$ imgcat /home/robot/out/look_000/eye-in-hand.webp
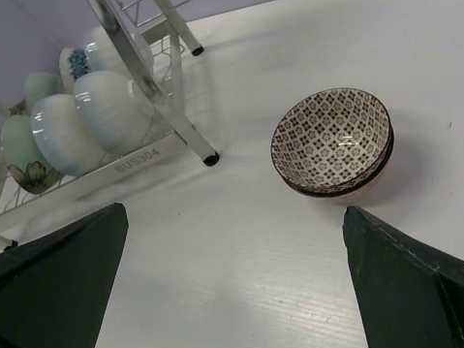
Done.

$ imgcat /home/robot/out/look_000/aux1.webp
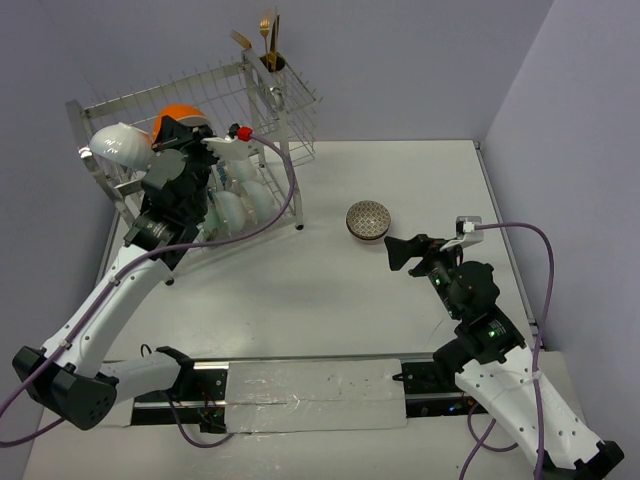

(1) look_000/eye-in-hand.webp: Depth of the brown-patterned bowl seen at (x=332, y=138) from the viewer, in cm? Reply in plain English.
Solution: I'd estimate 41.7 cm.
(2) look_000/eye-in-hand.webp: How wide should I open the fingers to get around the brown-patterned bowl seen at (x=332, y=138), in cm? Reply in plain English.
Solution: Maybe 11.6 cm.
